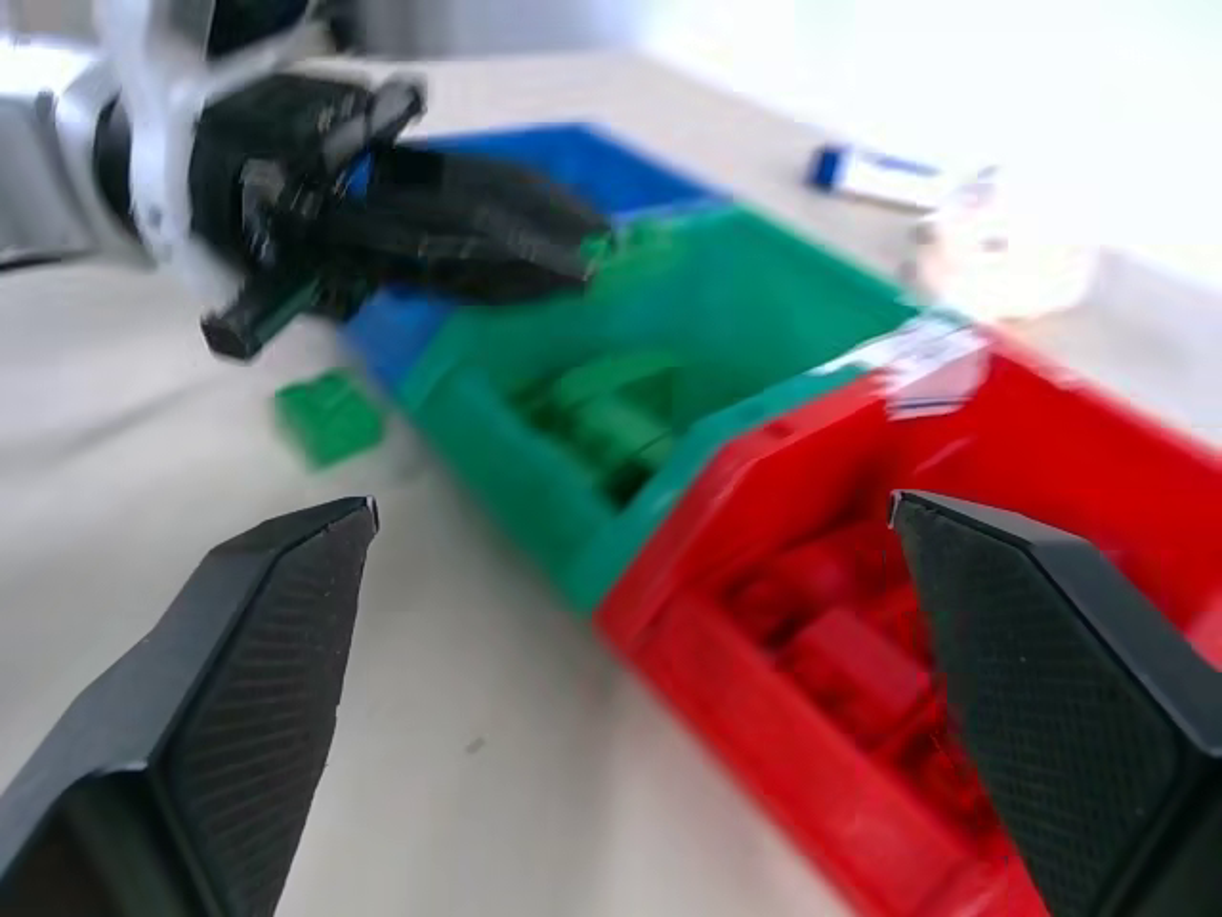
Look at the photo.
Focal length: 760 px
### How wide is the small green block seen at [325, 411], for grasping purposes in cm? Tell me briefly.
Probably around 3.4 cm.

